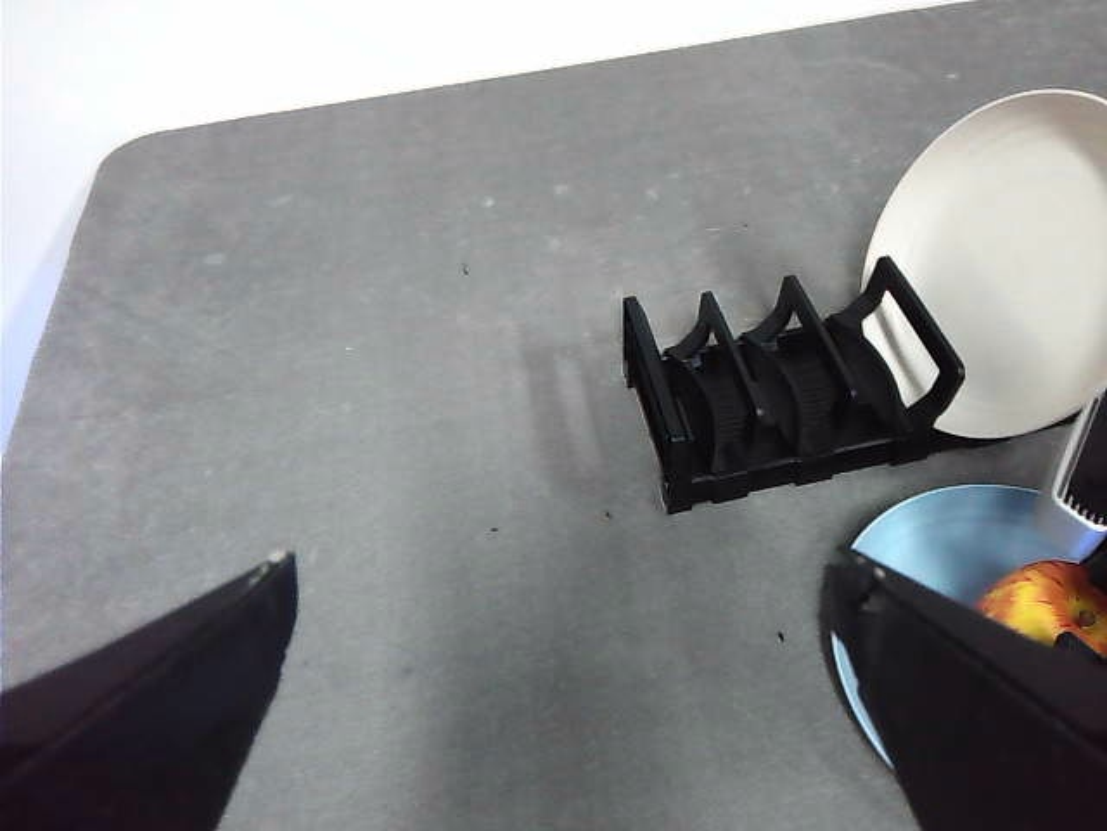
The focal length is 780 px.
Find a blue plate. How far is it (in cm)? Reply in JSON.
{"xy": [936, 537], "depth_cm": 46.5}
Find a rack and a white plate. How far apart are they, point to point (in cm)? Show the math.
Rack: at (779, 388), depth ~ 52.6 cm
White plate: at (1014, 244), depth ~ 48.0 cm
Offset across the image ~ 15.5 cm
Depth offset = 52.6 - 48.0 = 4.6 cm
Total distance = sqrt(offset across the image**2 + depth offset**2) = sqrt(15.5**2 + 4.6**2) = 16.2 cm
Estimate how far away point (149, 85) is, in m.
0.774
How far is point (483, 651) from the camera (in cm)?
45.4
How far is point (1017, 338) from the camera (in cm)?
47.1
